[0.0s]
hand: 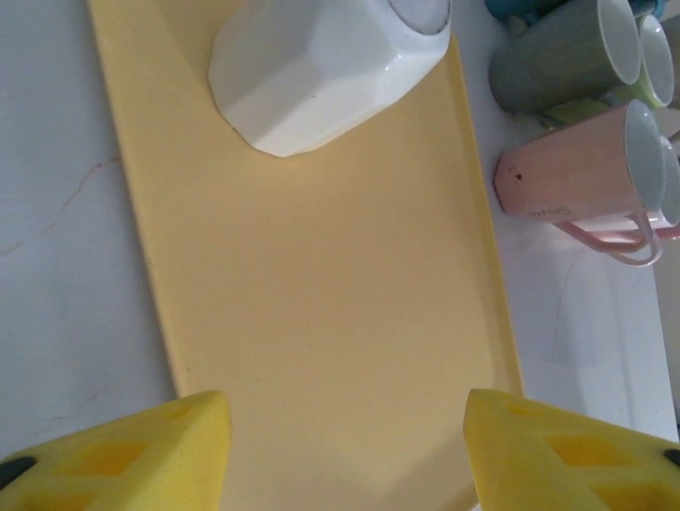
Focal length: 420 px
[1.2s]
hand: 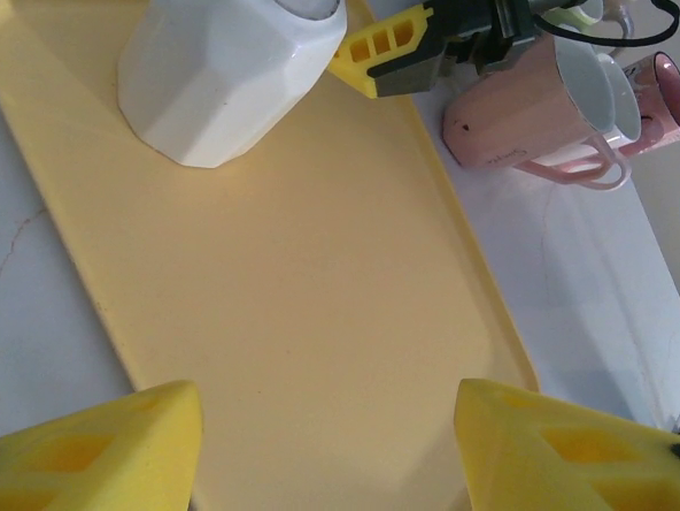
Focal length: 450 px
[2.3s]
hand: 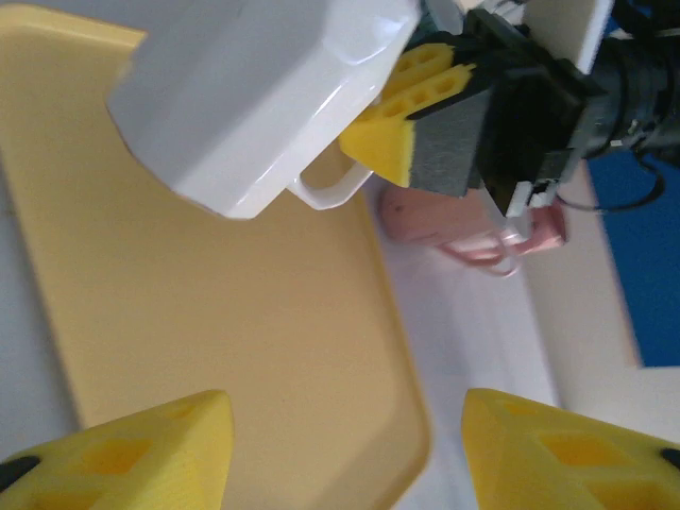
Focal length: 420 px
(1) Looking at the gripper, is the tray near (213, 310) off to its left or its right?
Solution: left
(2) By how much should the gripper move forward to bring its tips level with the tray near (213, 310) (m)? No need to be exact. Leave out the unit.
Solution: 0.16
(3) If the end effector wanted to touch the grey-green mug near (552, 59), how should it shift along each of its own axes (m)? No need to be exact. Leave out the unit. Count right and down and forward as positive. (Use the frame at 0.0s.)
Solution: [0.17, -0.07, 0.31]
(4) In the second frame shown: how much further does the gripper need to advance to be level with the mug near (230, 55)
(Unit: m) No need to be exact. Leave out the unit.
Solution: 0.13
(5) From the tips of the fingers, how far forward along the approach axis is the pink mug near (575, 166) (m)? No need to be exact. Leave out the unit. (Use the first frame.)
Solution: 0.24
